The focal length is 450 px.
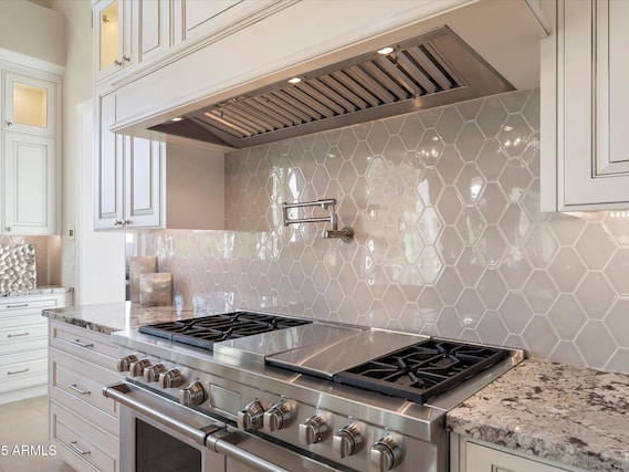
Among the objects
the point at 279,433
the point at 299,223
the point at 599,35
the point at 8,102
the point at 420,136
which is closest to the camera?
the point at 599,35

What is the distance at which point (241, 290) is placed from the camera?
238 centimetres

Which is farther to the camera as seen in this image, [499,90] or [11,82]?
[11,82]

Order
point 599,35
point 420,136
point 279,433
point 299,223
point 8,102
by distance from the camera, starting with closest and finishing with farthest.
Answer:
1. point 599,35
2. point 279,433
3. point 420,136
4. point 299,223
5. point 8,102

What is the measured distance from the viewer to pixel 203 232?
2.61 m

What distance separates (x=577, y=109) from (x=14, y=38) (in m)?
4.53

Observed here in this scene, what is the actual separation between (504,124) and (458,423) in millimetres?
998

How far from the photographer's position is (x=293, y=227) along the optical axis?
2.14m

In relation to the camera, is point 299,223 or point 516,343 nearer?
point 516,343

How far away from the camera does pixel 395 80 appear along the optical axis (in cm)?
149

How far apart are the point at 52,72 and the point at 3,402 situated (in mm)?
2913

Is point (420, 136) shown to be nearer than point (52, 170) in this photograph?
Yes

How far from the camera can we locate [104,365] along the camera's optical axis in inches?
81.9

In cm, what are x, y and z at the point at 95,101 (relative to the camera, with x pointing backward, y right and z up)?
(-252, -121, 74)

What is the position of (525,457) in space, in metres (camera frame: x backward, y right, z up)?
(-0.87, 0.42, -0.43)

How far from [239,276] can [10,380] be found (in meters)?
2.68

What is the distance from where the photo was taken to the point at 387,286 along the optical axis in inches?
70.0

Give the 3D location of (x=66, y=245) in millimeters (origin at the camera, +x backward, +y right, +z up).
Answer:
(-4246, -2296, -93)

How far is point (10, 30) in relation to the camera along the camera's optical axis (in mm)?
3923

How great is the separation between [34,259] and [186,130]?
3091 millimetres

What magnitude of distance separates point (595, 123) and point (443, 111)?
667mm

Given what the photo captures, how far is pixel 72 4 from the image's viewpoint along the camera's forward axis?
4145mm

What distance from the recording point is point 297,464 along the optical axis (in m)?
1.17
